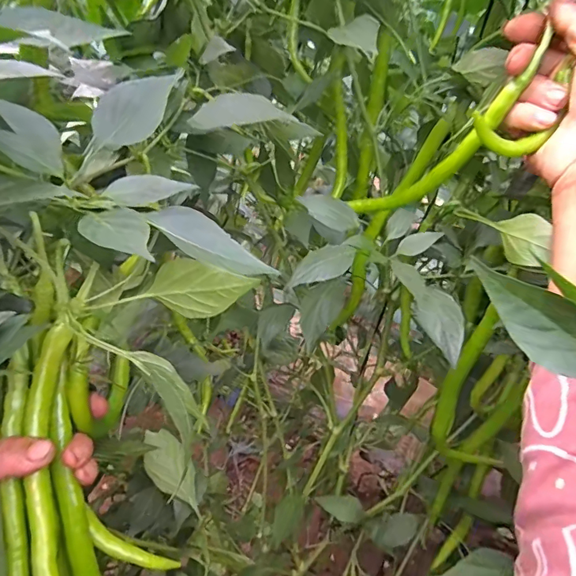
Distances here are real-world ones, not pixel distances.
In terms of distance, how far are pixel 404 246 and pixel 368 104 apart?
171 mm

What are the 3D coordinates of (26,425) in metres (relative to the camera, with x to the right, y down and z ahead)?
(-0.158, 0.083, 0.275)

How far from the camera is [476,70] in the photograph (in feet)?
1.093

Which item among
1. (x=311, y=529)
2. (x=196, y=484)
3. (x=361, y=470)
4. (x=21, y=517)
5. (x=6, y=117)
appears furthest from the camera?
(x=361, y=470)

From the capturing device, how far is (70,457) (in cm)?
27.2

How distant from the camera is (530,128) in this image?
0.289 metres

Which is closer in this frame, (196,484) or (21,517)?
(21,517)

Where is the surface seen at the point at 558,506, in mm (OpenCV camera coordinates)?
(127, 102, 213)

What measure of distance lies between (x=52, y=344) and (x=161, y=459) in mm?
162

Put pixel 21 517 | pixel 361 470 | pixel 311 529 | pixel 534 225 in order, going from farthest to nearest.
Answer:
pixel 361 470
pixel 311 529
pixel 534 225
pixel 21 517

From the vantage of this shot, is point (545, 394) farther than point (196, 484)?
No

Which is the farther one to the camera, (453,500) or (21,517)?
(453,500)

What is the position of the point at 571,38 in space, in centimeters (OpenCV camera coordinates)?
(16.3, -14.3, 26.1)

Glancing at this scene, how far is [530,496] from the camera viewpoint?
228 mm

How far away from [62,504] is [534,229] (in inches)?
13.63

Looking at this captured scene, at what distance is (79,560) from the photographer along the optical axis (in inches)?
11.22

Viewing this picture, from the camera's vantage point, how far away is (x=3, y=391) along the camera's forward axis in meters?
0.277

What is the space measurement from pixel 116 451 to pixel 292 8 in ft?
1.337

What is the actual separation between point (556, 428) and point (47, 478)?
0.283 meters

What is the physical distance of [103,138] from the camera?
236 mm

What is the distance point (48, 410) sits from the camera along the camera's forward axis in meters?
0.285

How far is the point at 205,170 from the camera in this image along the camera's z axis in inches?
16.86

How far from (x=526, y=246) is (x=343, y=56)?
0.820 ft
